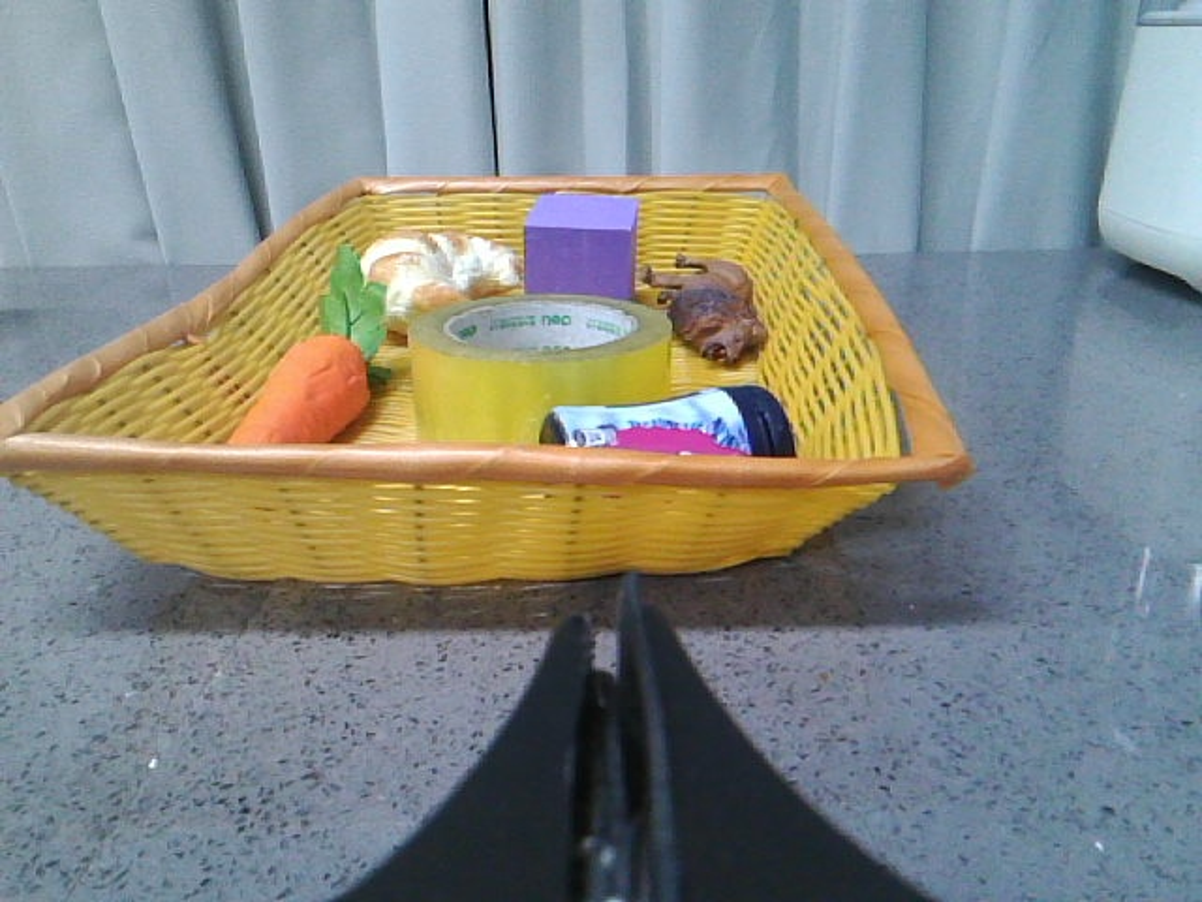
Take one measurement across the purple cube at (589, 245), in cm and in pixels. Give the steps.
True size ≈ 6.1 cm
Opposite edges: (525, 241), (636, 248)
Apparent size = √((636 − 525)² + (248 − 241)²) = 111 px
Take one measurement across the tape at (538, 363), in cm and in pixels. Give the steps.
True size ≈ 10.4 cm
Opposite edges: (412, 369), (671, 369)
Apparent size = 671 − 412 = 259 px
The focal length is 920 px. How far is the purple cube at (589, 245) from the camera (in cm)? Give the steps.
Depth = focal length × true size ÷ apparent size = 920 × 6.1 ÷ 111 = 50.6 cm
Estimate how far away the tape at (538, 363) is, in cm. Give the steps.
Depth = focal length × true size ÷ apparent size = 920 × 10.4 ÷ 259 = 36.9 cm
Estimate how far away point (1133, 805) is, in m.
0.22
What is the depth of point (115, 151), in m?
0.74
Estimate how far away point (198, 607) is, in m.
0.30
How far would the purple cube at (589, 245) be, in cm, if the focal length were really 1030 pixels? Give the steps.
Depth = focal length × true size ÷ apparent size = 1030 × 6.1 ÷ 111 = 56.6 cm
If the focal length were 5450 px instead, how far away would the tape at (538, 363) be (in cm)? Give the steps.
Depth = focal length × true size ÷ apparent size = 5450 × 10.4 ÷ 259 = 218.8 cm
